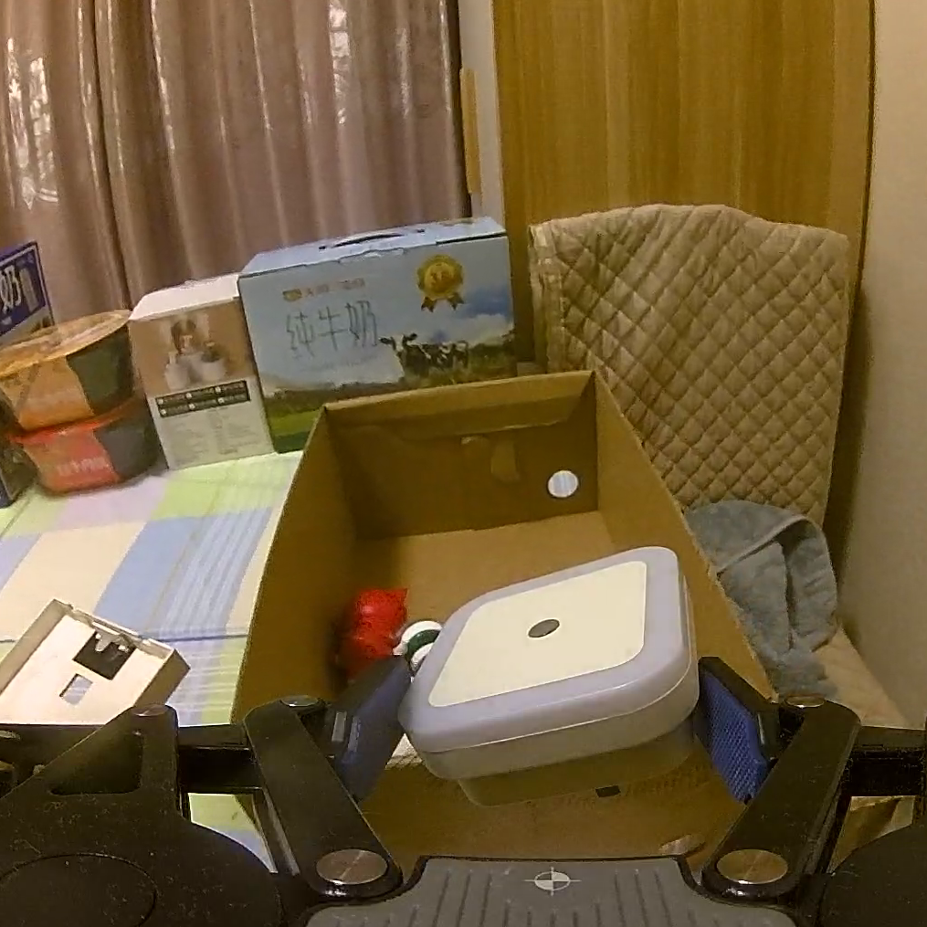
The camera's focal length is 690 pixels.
Prompt: To put the cardboard box at (189,333) dead centre, is aiming the camera a bit more to the left the correct fix?
Response: Yes.

Prompt: Suppose a fan blew on the cardboard box at (189,333) from the side that faces the centre of the picture. Which way would it get pushed, left or right?
Response: Left.

Prompt: If you could just squeeze the square white container at (564,679) through an opening, would the cardboard box at (189,333) make it through that same opening?
Response: No.

Prompt: If told to leave out the wider object, which of the square white container at (564,679) or the cardboard box at (189,333) would you keep?
Response: The square white container.

